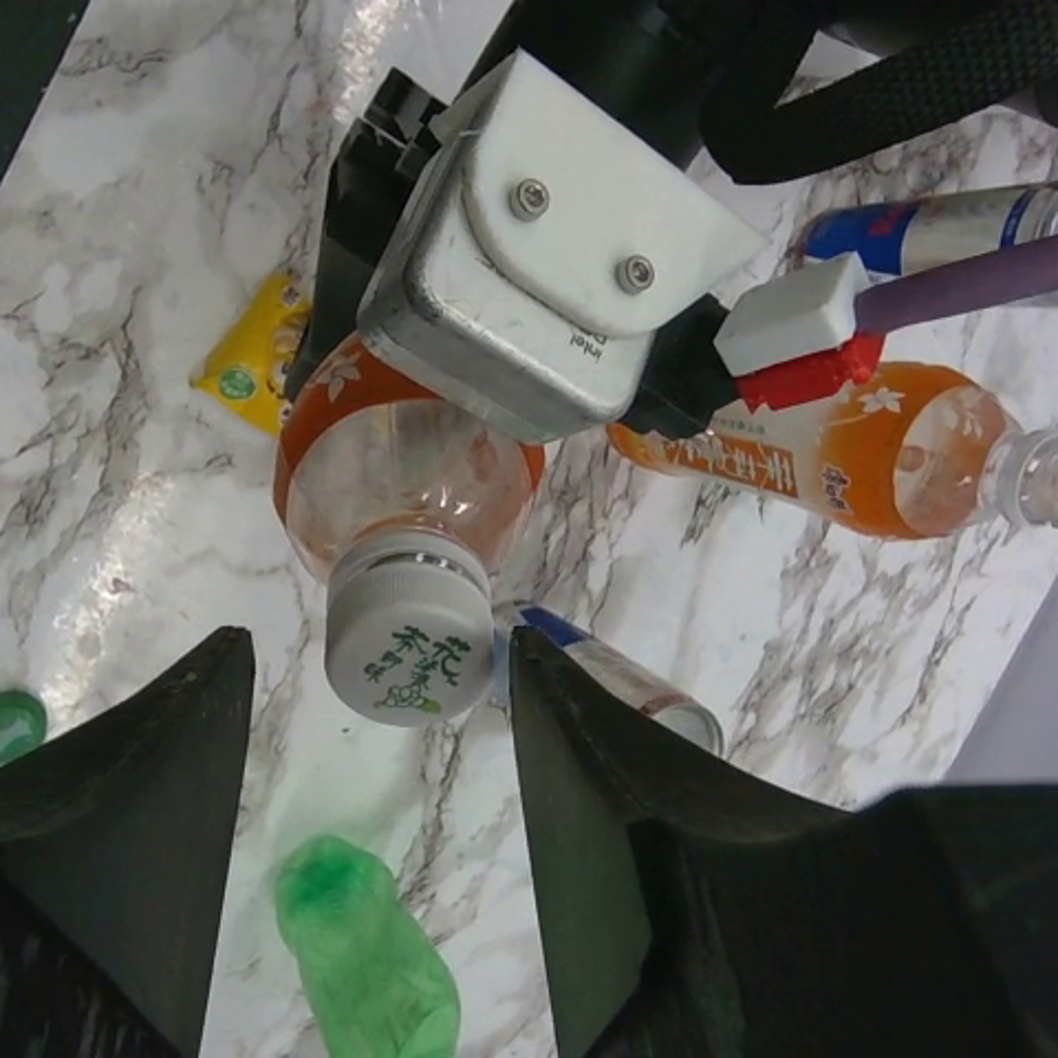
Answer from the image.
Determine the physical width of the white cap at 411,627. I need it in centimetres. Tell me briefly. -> The white cap at 411,627 is roughly 2.8 cm across.
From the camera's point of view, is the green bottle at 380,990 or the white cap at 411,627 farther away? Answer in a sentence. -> When the white cap at 411,627 and the green bottle at 380,990 are compared by camera distance, the farther is the green bottle.
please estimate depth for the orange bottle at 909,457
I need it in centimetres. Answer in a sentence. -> In camera coordinates, the orange bottle at 909,457 has a depth of 28.6 cm.
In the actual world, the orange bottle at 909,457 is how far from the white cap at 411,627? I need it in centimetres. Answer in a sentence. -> Between the orange bottle at 909,457 and the white cap at 411,627, the distance is 22.2 cm.
